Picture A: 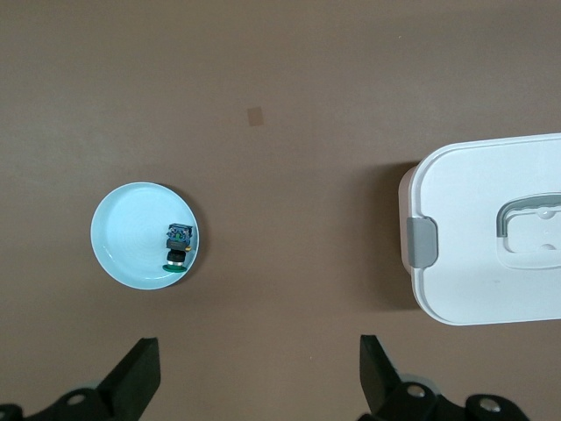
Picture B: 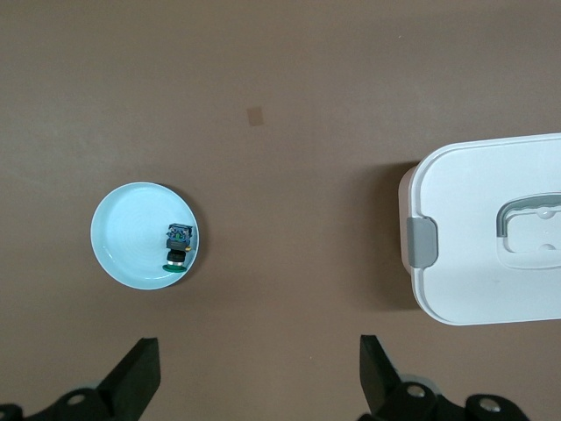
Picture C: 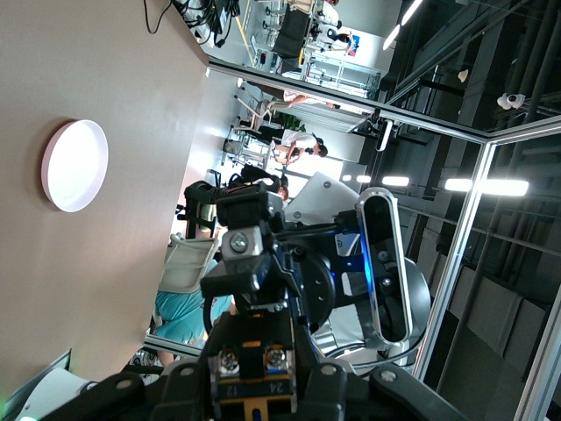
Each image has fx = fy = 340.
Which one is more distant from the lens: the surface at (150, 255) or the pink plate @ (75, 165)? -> The surface at (150, 255), it's more distant.
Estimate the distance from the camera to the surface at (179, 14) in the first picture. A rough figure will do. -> About 547 millimetres from the camera.
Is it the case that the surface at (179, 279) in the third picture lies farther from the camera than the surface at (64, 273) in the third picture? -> Yes
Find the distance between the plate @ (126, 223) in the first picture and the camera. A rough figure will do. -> Close to 589 millimetres.
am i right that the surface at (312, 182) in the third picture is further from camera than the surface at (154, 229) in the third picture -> No
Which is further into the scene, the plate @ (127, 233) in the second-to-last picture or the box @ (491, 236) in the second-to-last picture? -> The plate is more distant.
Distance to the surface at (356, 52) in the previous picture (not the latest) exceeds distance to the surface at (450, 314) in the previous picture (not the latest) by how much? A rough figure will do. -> Approximately 110 millimetres.
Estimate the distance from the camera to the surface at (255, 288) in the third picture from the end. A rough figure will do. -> Maybe 600 millimetres.
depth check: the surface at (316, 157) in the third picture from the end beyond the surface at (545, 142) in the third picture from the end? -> Yes
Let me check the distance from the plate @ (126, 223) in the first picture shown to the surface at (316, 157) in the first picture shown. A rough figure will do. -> Roughly 346 millimetres in a straight line.
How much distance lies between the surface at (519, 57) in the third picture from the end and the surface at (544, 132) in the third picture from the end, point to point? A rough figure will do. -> Somewhere around 128 millimetres.
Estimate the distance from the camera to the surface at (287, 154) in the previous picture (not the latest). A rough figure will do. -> It's roughly 570 millimetres from the lens.
